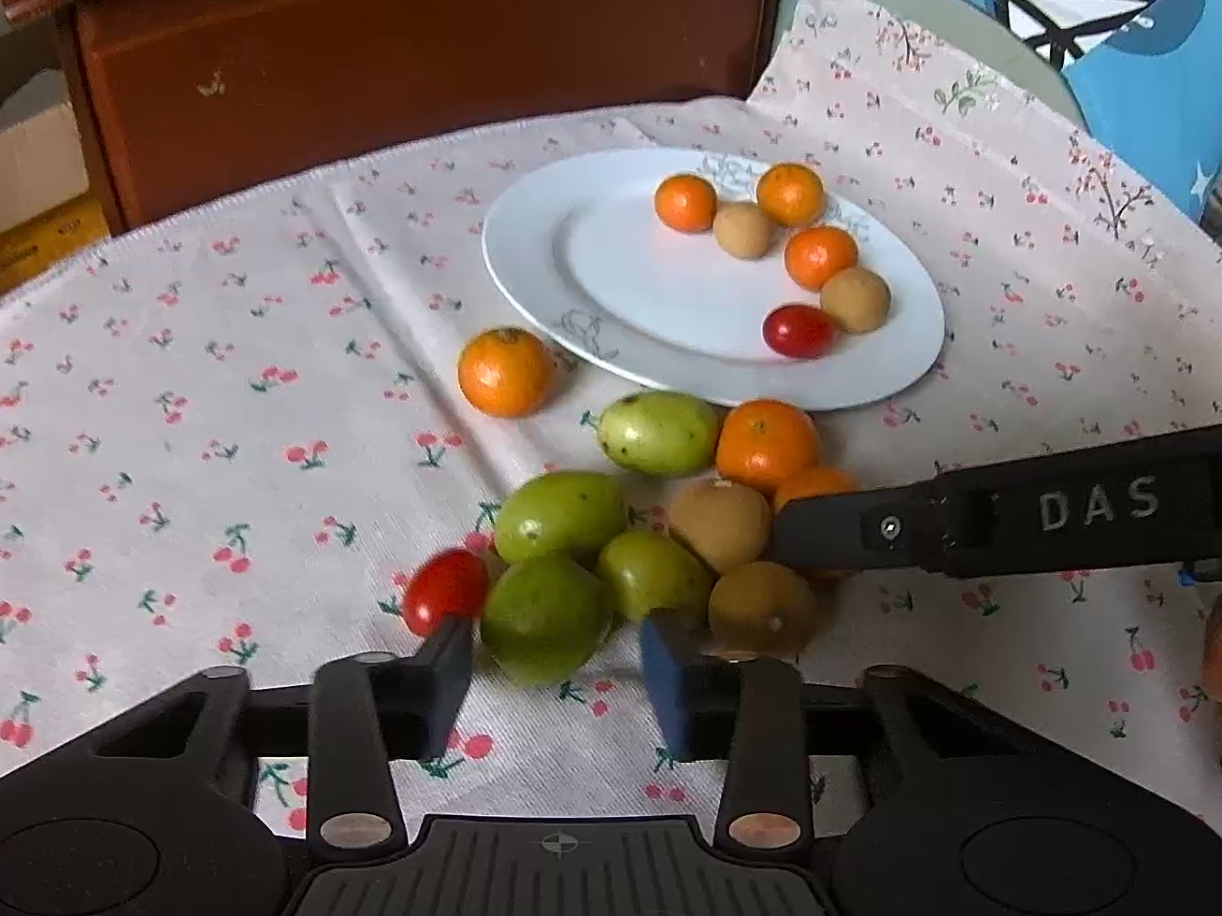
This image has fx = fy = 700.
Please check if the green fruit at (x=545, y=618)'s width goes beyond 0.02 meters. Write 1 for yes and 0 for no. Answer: 1
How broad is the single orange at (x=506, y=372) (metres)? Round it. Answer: approximately 0.03 meters
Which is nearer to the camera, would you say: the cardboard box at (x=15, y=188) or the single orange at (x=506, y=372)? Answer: the single orange
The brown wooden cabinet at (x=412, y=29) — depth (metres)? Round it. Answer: approximately 0.32 meters
